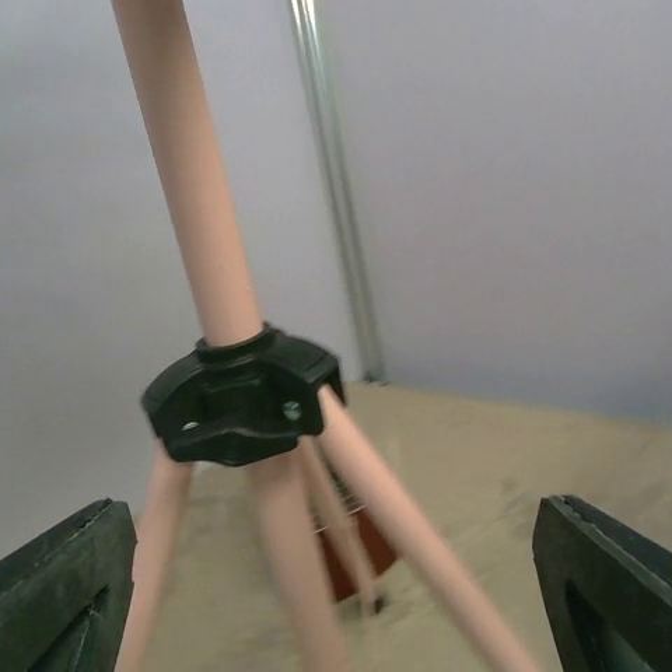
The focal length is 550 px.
- Which sideways direction, right or left, would bring the gripper nearer to the pink pole seen at (154, 34) as the camera sees it?
- left
- Would turning the camera left reduce the error in centring the black clamp seen at (235, 405)?
- yes
